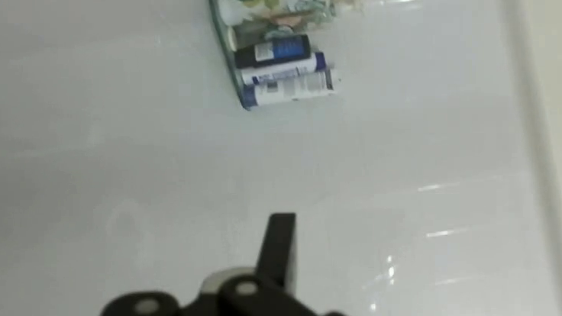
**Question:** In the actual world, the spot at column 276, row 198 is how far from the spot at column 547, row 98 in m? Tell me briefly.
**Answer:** Close to 0.66m.

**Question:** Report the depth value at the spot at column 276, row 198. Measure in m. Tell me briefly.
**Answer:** Approximately 1.32m.

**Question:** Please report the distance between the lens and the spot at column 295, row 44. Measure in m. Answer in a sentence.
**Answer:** It's about 1.24m away.

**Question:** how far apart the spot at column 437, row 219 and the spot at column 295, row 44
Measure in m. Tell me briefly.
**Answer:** About 0.51m apart.

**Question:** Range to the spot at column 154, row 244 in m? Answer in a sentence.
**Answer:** The spot at column 154, row 244 sits about 1.36m away.

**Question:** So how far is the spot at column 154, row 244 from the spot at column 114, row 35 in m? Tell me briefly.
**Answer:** Best guess: 0.49m.

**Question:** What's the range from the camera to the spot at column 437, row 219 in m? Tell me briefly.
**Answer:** 1.25m, roughly.

